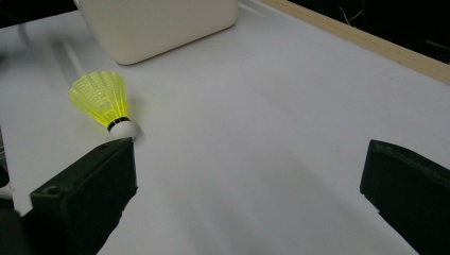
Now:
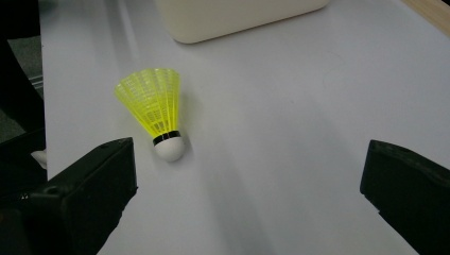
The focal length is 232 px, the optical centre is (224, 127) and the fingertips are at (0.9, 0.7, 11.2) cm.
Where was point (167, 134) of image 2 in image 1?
[118, 120]
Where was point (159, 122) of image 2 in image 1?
[110, 111]
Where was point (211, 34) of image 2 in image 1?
[147, 53]
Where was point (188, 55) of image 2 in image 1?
[131, 72]
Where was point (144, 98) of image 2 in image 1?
[95, 94]
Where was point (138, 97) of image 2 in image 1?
[90, 94]
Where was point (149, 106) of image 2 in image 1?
[100, 100]
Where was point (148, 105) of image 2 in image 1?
[99, 99]
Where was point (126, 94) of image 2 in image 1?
[79, 94]
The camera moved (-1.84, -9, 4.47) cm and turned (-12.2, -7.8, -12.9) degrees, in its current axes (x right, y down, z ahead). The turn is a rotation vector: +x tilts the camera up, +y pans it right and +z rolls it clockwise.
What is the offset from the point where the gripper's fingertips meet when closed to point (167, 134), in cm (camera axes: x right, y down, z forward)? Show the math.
In image 1: (118, 120)
Lens distortion: small
Without the rotation = (118, 120) rotated by (12.2, 7.8, 12.9) degrees = (160, 51)
Shift in y = 51 - 134 = -83 px
Pixels from centre = 51 - 127 = -76 px
Depth = (focal length · move down - pixels from centre · move ahead) / shift = (232 · (-9) - (-76) · 4.47) / (-83) = (-2088 - (-339.72)) / (-83) = -1748.28 / (-83) = 21.1 cm
Right of the camera = (x - centre x) · depth / focal length = (167 - 224) · 21.1 / 232 = -5.2 cm
Down from the camera = (y - centre y) · depth / focal length = (134 - 127) · 21.1 / 232 = 0.6 cm
From the fingertips = (right, down, depth) - fingertips = (-5.2, 0.6, 21.1) - (0.9, 0.7, 11.2) = (-6.1, -0.1, 9.9) cm
Would the fingertips close on that exact spot? no
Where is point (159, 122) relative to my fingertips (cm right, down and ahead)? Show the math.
In image 1: (110, 111)
Lens distortion: small
Without the rotation = (110, 111) rotated by (12.2, 7.8, 12.9) degrees = (154, 41)
Shift in y = 41 - 122 = -81 px
Pixels from centre = 41 - 127 = -86 px
Depth = (focal length · move down - pixels from centre · move ahead) / shift = (232 · (-9) - (-86) · 4.47) / (-81) = (-2088 - (-384.42)) / (-81) = -1703.58 / (-81) = 21.0 cm
Right of the camera = (x - centre x) · depth / focal length = (159 - 224) · 21.0 / 232 = -5.9 cm
Down from the camera = (y - centre y) · depth / focal length = (122 - 127) · 21.0 / 232 = -0.5 cm
From the fingertips = (right, down, depth) - fingertips = (-5.9, -0.5, 21.0) - (0.9, 0.7, 11.2) = (-6.8, -1.2, 9.8) cm
Would the fingertips close on that exact spot? no
